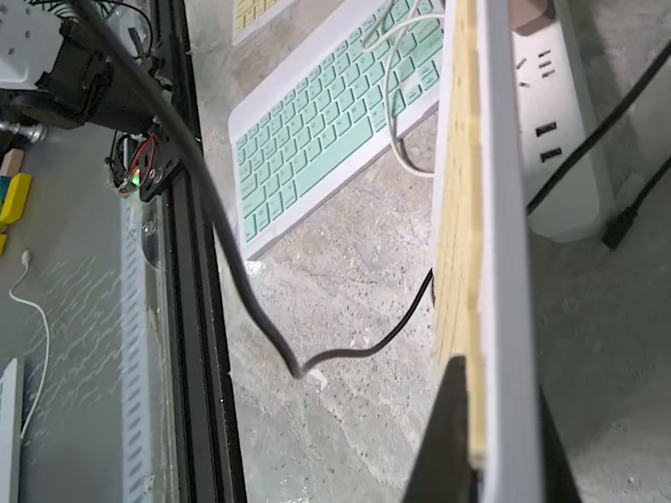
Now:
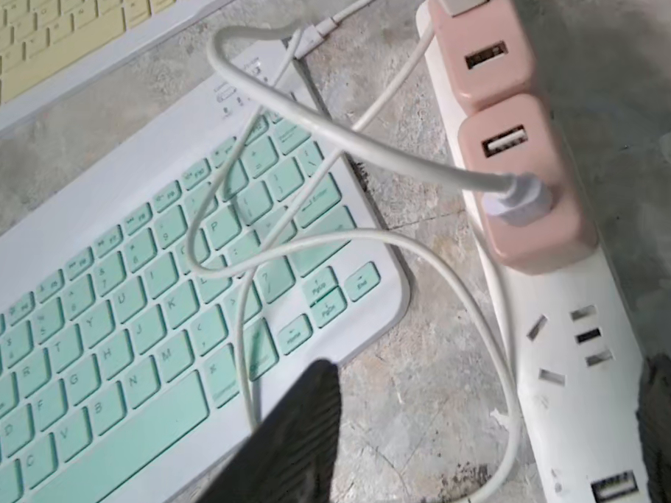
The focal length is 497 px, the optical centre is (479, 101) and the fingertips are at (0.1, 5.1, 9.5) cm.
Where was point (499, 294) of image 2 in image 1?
[506, 52]
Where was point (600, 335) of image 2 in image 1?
[551, 63]
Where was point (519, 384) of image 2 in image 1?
[510, 91]
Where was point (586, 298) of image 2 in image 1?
[547, 46]
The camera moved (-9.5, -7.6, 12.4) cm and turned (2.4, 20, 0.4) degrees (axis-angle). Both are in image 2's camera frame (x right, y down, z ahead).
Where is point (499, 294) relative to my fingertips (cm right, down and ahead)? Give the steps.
Same point in image 1: (506, 52)
Lens distortion: small
Corrected for the turn = (506, 52) rotated by (-2.4, -20, -0.4) degrees = (328, 72)
Parallax in y = 72 - 294 = -222 px
Pixels from centre = 72 - 101 = -29 px
Depth = (focal length * move down - pixels from centre * move ahead) / parallax = (497 * (-7.6) - (-29) * 12.4) / (-222) = (-3777.2 - (-359.6)) / (-222) = -3417.6 / (-222) = 15.4 cm
Right of the camera: about 0.6 cm
Down from the camera: about 5.6 cm
Offset = (right, down, depth) - fingertips = (0.6, 5.6, 15.4) - (0.1, 5.1, 9.5) = (0.5, 0.5, 5.9) cm
If I closed now, would that point be between the fingertips? no
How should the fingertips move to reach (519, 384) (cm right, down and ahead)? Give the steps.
Same point in image 1: (510, 91)
Lens distortion: small
Corrected for the turn = (510, 91) rotated by (-2.4, -20, -0.4) degrees = (332, 112)
Parallax in y = 112 - 384 = -272 px
Pixels from centre = 112 - 101 = 11 px
Depth = (focal length * move down - pixels from centre * move ahead) / parallax = (497 * (-7.6) - 11 * 12.4) / (-272) = (-3777.2 - 136.4) / (-272) = -3913.6 / (-272) = 14.4 cm
Right of the camera: about 1.1 cm
Down from the camera: about 7.7 cm
Offset = (right, down, depth) - fingertips = (1.1, 7.7, 14.4) - (0.1, 5.1, 9.5) = (1.0, 2.6, 4.9) cm
If I closed now, would that point be between the fingertips? no
